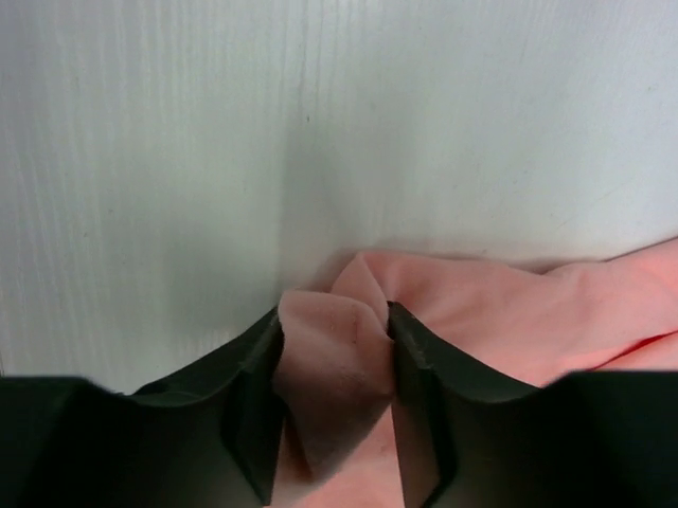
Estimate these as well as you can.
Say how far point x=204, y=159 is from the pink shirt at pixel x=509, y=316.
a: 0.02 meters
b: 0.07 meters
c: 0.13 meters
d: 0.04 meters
c
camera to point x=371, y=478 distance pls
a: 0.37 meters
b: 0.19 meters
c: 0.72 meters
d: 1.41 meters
b
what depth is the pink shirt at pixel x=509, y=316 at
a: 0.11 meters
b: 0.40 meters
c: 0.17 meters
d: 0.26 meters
c
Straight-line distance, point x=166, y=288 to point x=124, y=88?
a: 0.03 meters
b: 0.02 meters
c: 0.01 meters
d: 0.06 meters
d
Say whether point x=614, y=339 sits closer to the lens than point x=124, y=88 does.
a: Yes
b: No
b
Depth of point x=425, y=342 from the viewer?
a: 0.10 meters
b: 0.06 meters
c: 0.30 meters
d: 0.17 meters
a
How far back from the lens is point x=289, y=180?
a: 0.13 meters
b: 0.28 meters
a
